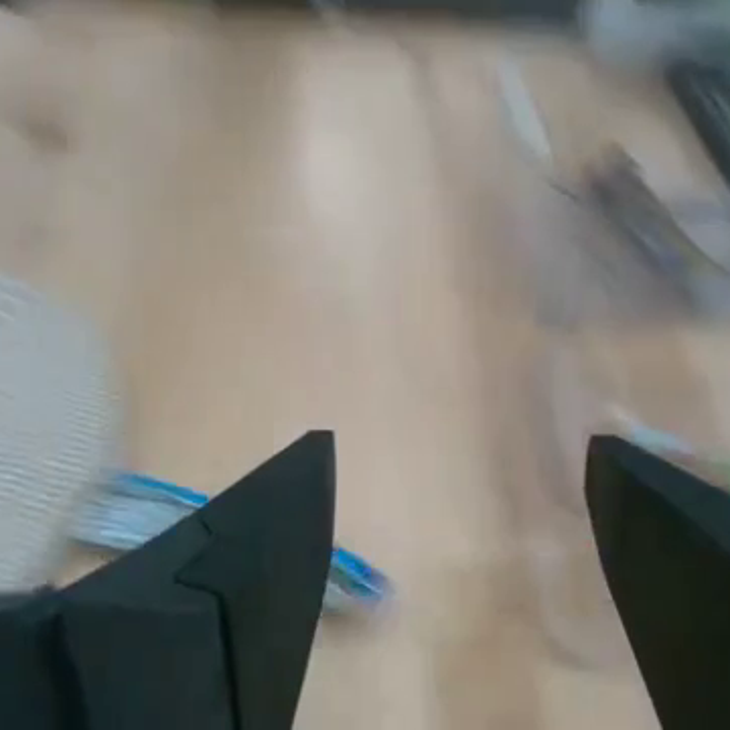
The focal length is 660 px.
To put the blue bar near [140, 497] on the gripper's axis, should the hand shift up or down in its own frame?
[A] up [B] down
B
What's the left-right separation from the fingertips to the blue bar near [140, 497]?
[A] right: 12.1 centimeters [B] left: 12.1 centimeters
B
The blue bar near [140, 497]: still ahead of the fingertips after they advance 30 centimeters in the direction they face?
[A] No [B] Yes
A
